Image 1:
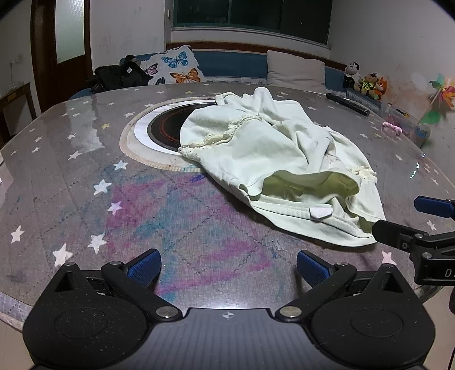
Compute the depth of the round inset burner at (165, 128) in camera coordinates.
33.6 centimetres
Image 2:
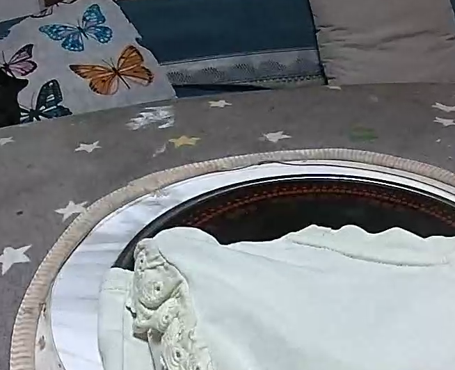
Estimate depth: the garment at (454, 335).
20.5 centimetres
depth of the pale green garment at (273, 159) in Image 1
24.6 centimetres
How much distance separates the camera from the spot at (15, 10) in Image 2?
177.6 centimetres
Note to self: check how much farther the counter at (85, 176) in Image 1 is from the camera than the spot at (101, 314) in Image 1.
17.5 centimetres
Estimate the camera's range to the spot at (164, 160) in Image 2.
39.4 centimetres
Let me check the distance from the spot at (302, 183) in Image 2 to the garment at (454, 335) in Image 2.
16.6 centimetres
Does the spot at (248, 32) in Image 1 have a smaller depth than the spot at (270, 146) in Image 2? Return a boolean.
False
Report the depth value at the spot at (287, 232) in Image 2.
29.5 centimetres
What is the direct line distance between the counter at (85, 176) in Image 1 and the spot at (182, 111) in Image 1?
24.7 centimetres
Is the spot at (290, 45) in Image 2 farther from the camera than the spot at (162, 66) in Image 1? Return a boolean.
True
